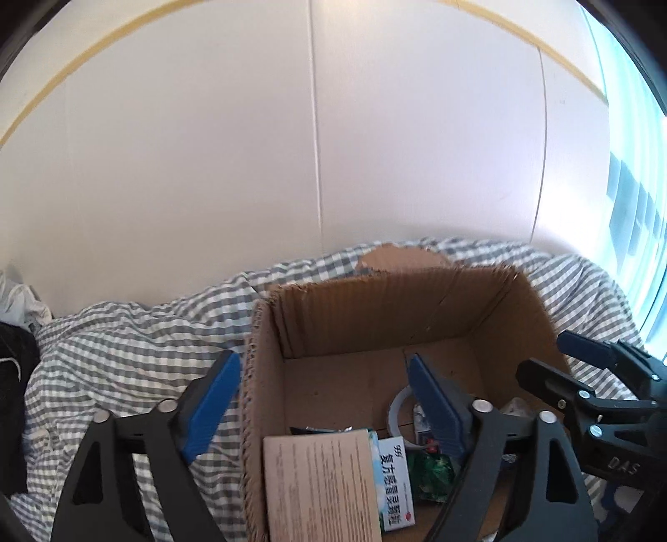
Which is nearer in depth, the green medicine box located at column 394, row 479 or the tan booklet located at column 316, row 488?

The tan booklet.

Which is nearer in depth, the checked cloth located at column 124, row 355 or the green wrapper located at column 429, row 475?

The green wrapper.

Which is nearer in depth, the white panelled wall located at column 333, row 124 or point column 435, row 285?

Point column 435, row 285.

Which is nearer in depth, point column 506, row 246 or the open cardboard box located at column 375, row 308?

The open cardboard box located at column 375, row 308.

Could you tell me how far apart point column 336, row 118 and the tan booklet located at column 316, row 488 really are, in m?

0.355 m.

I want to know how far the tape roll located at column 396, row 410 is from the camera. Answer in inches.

10.4 in.

